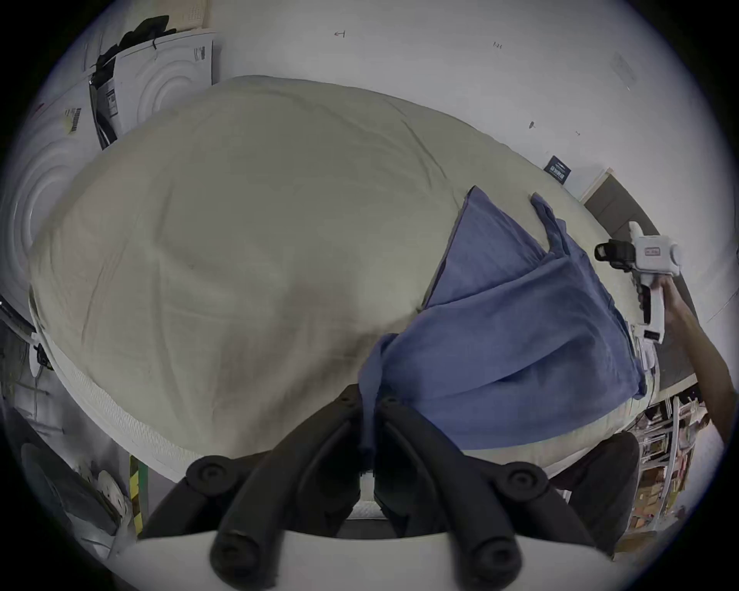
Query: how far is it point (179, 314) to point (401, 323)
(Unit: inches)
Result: 6.5
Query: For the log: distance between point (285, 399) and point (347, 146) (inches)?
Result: 12.5
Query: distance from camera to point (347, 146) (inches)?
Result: 10.4
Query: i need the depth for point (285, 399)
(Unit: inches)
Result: 4.6
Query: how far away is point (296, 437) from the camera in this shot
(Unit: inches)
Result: 2.5
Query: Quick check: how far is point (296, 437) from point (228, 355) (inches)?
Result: 3.4
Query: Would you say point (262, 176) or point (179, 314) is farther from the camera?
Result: point (262, 176)
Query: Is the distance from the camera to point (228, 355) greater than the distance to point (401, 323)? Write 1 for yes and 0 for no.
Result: 0
